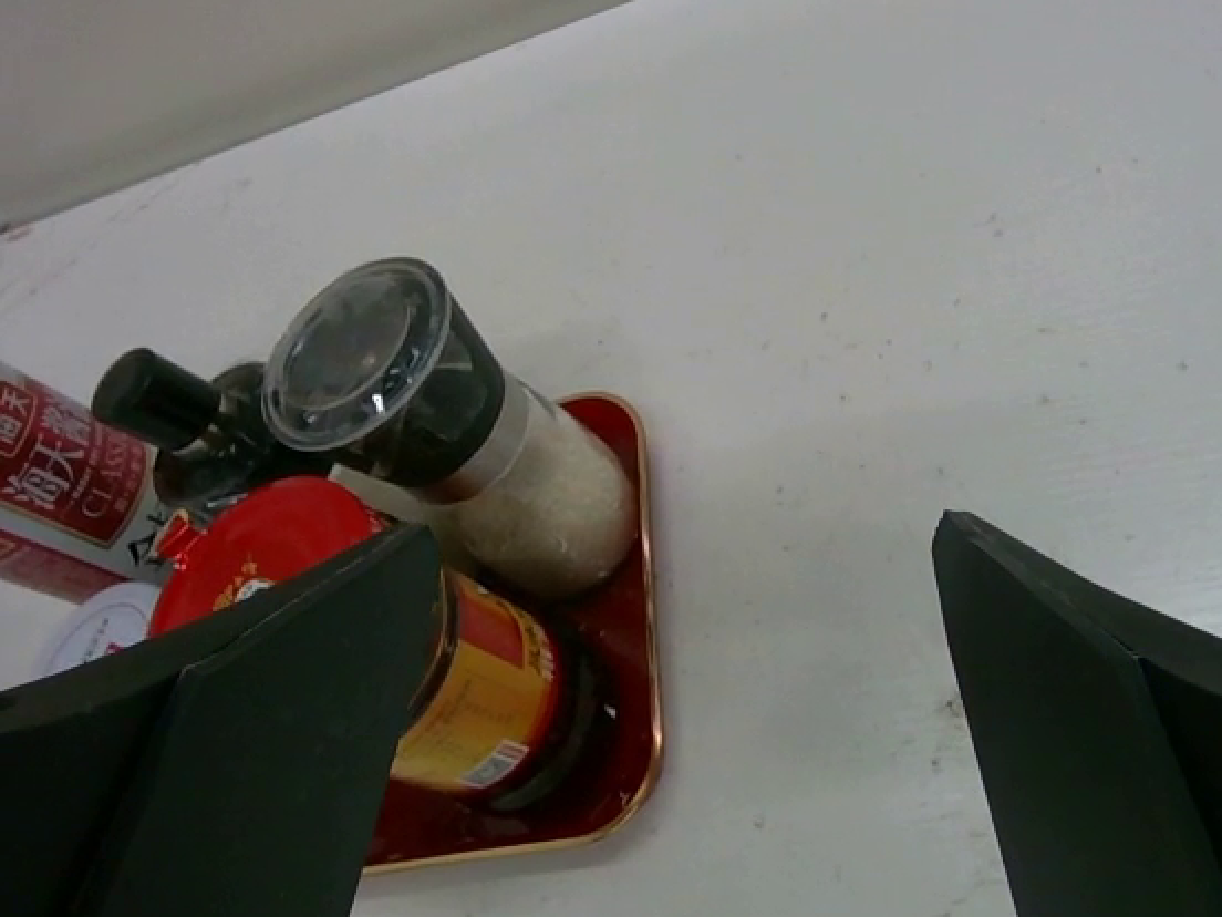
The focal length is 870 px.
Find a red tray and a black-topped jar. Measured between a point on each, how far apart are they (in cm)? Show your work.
Red tray: at (426, 827), depth ≈ 30.0 cm
Black-topped jar: at (381, 373), depth ≈ 22.8 cm
Gap in the image plane ≈ 15.4 cm
Depth gap = 30.0 - 22.8 = 7.2 cm
Total distance = √(gap in the image plane² + depth gap²) = √(15.4² + 7.2²) = 17.0 cm
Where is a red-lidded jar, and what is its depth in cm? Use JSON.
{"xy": [503, 709], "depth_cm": 24.0}
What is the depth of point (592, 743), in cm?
28.2
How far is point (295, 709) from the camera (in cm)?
9.9
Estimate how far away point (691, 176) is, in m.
0.426
